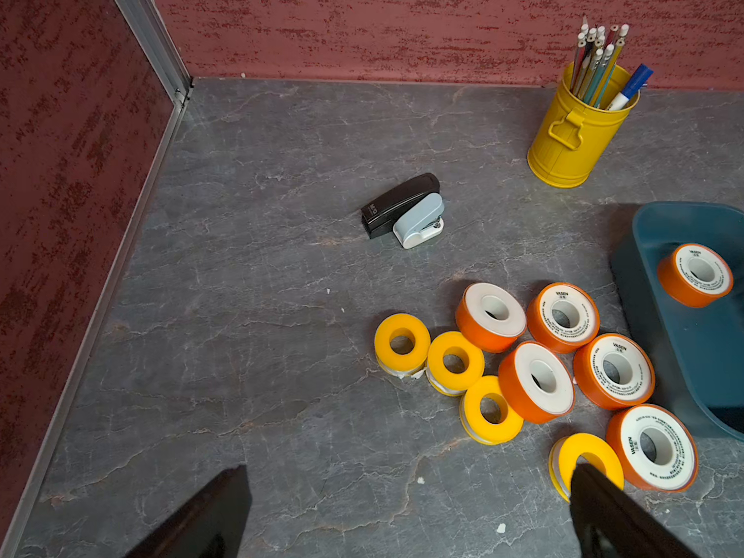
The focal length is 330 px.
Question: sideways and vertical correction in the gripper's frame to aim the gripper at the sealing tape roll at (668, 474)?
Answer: Go 23.8 centimeters to the right and 18.4 centimeters down.

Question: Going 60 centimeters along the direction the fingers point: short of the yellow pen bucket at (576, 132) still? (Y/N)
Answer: N.

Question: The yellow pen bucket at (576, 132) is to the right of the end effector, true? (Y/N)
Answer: Y.

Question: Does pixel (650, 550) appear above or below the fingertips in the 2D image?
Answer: Pixel (650, 550) appears below the fingertips in the 2D image.

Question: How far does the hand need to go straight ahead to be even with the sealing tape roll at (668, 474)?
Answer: 13.7 centimeters in the pointing direction.

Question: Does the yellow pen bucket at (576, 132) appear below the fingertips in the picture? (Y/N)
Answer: N.

